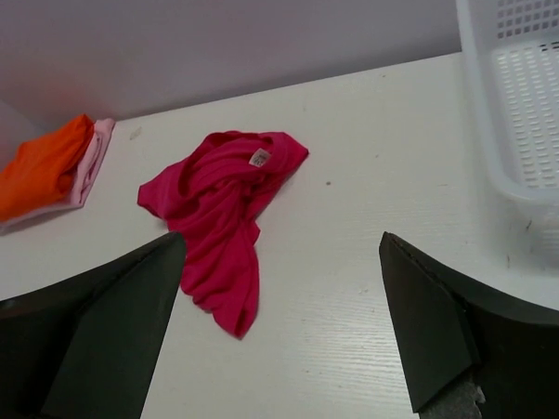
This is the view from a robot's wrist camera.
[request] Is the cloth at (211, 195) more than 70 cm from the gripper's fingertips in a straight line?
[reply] No
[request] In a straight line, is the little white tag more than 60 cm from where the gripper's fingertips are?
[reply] No
